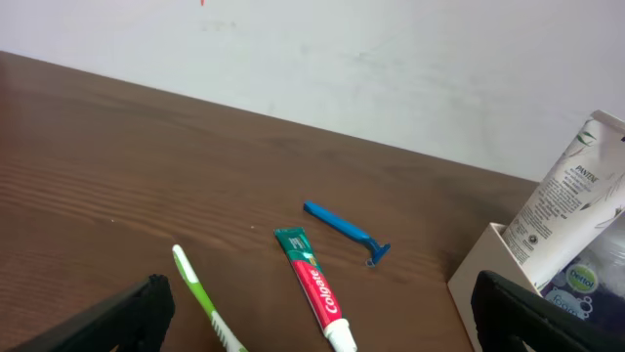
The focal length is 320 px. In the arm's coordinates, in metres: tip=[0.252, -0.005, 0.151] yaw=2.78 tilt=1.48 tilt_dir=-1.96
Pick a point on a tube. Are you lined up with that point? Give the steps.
Tube: pixel (291, 236)
Going straight down, the gripper lands: below the picture
Offset right in the picture ≈ 0.017 m
Offset up in the picture ≈ 0.188 m
Picture right, in the arm's axes = (cos(yaw), sin(yaw)) = (cos(2.78), sin(2.78)) = (-0.935, 0.354)
Picture up, in the arm's axes = (-sin(yaw), cos(yaw)) = (-0.354, -0.935)
Move = offset right × picture right + offset up × picture up = 0.017 × (-0.935, 0.354) + 0.188 × (-0.354, -0.935) = (-0.082, -0.170) m
Goal = tip + move = (0.252, -0.005) + (-0.082, -0.170) = (0.170, -0.175) m
Distance to move = √((-0.082)² + (-0.170)²) = 0.189 m
Lined up (within 0.02 m)? 0.189 ≥ 0.02, so no
